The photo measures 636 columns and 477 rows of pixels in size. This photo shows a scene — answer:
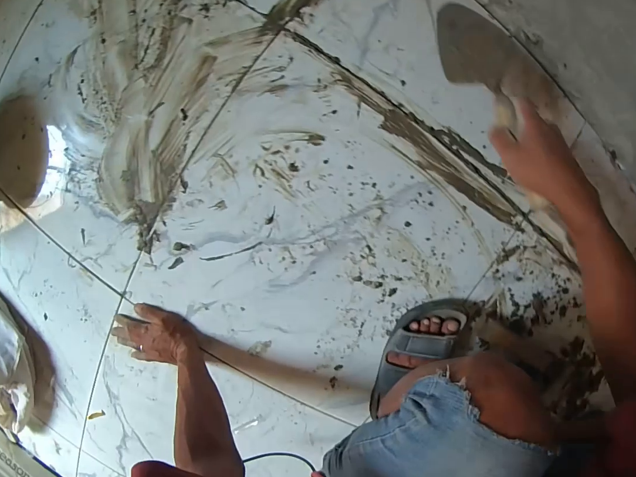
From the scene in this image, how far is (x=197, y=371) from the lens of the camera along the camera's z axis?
491 mm

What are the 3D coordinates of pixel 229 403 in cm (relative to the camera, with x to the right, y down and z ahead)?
(-17.6, 30.3, 61.5)

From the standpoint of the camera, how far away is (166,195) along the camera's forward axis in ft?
1.743

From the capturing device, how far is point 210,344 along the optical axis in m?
0.590

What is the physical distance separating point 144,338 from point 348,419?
399 mm

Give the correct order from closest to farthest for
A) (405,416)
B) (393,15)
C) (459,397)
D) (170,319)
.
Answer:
(459,397) → (405,416) → (393,15) → (170,319)

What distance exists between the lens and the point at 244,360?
597 mm

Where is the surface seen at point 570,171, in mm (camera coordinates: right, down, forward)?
(232, -67, 274)

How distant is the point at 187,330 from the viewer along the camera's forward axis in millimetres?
560

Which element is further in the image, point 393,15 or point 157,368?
point 157,368

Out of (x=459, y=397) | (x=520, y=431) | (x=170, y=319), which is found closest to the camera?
(x=520, y=431)

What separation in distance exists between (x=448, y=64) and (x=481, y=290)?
0.388 metres

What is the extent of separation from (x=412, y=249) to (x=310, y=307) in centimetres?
18.7

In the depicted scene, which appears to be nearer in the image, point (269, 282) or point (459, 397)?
point (459, 397)

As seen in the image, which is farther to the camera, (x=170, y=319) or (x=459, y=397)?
(x=170, y=319)

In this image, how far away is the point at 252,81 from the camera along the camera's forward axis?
19.46 inches

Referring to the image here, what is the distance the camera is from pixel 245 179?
0.527m

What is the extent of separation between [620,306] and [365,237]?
0.376 m

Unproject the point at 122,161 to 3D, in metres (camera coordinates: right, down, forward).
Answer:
(-0.323, -0.125, 0.517)

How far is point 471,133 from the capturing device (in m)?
0.512

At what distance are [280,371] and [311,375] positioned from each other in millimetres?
54

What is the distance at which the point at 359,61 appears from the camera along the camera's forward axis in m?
0.488

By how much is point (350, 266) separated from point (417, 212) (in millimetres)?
135
